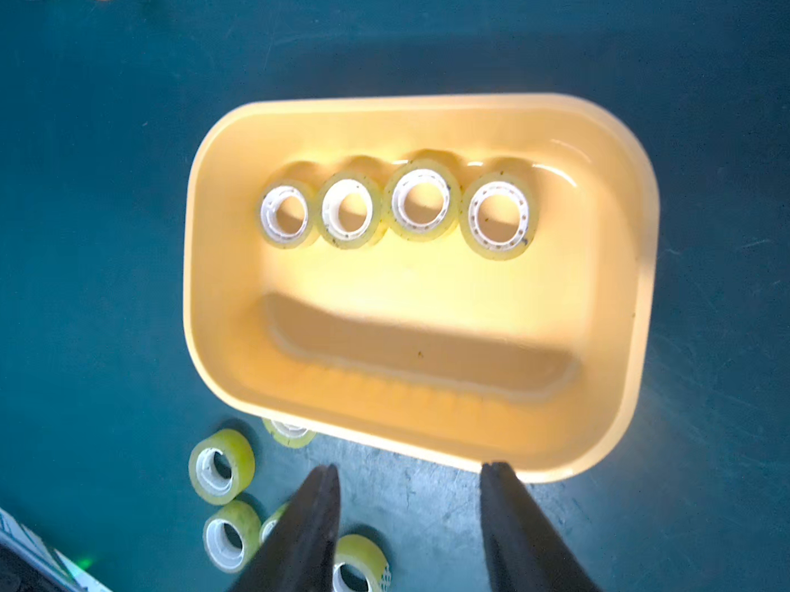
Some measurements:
If a tracker's offset is estimated x minus true x (rightward positive), and it put the estimate on the green-printed roll at x=294, y=441 when the truth was the yellow roll at x=425, y=173, is the offset positive or negative?
negative
A person facing the same way as the camera: which side of the yellow roll at x=425, y=173 is the tape roll at x=216, y=483 on for them, right or left?
left
If you cropped rows off the bottom of the photo one at a time, which of the yellow roll at x=425, y=173 or the green-printed roll at x=294, y=441 would disappear first?
the green-printed roll
If this photo were rotated 180 degrees, which would then sit nearer the bottom edge, the green-printed roll at x=294, y=441 or the yellow roll at x=425, y=173?
the yellow roll
